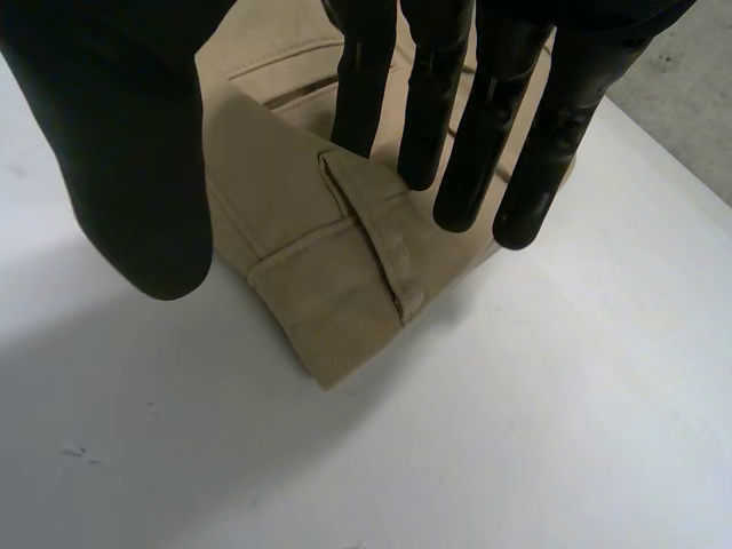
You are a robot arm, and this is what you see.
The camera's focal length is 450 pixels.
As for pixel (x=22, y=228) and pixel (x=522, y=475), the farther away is pixel (x=522, y=475).
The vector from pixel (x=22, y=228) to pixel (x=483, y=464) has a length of 0.15 m.
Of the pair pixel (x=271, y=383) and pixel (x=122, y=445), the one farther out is pixel (x=271, y=383).
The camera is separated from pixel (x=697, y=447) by 0.20 m.
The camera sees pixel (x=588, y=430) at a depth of 0.17 m.
